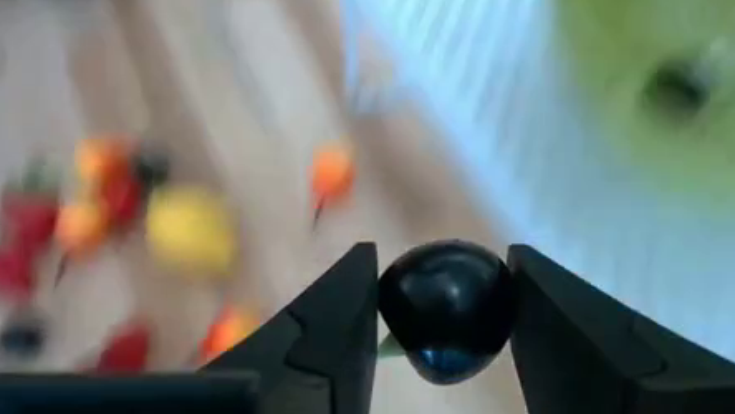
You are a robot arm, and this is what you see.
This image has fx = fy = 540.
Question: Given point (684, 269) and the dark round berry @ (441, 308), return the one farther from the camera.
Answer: point (684, 269)

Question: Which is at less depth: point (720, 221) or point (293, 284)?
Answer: point (720, 221)

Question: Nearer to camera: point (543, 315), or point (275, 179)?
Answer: point (543, 315)

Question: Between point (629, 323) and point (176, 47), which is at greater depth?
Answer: point (176, 47)

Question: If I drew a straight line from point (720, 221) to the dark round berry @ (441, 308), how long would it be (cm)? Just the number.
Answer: 18.1

